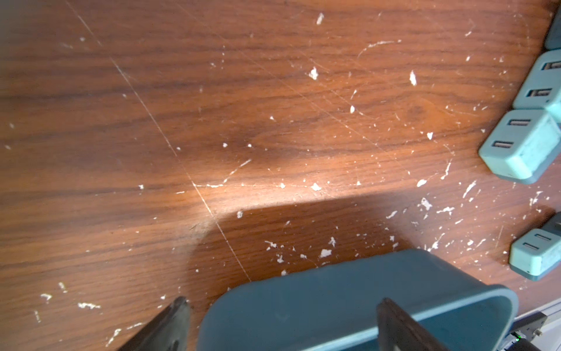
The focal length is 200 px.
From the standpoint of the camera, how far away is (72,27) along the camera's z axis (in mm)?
81

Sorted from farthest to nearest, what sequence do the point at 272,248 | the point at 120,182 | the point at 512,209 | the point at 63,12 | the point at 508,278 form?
1. the point at 508,278
2. the point at 512,209
3. the point at 272,248
4. the point at 120,182
5. the point at 63,12

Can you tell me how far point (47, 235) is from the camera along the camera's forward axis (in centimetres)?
10.4

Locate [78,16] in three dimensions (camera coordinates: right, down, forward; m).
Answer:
(-0.082, -0.064, 0.080)

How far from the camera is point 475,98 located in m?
0.152

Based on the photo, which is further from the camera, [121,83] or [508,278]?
[508,278]

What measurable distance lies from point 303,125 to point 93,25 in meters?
0.105

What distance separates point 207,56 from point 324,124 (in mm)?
74

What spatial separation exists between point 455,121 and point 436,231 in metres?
0.101

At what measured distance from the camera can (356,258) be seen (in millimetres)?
178

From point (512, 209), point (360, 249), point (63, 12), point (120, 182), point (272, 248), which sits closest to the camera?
point (63, 12)

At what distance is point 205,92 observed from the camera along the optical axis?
10.2 centimetres

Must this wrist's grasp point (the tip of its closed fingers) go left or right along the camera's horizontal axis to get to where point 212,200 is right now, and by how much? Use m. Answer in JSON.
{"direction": "left", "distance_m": 0.042}

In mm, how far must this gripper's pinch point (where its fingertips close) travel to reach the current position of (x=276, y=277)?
63

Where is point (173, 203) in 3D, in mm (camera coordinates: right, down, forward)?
(-63, 11, 116)

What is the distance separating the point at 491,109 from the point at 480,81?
0.094 feet

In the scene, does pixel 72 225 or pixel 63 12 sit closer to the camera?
pixel 63 12

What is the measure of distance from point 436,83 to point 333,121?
8.1 centimetres

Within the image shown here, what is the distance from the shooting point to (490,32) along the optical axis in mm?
136

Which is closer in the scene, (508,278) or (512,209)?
(512,209)

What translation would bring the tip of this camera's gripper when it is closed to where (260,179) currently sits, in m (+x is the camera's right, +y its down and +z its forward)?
(-0.013, -0.054, 0.031)

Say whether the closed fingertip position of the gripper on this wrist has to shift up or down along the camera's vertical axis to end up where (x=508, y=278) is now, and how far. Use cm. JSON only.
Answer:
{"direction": "down", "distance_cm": 7.5}

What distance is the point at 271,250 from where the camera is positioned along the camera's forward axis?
0.148 m

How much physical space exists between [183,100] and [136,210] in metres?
0.064

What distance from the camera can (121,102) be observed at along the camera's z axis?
94 mm

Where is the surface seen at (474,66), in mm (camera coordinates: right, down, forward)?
(141, -80, 142)

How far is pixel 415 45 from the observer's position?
12.5cm
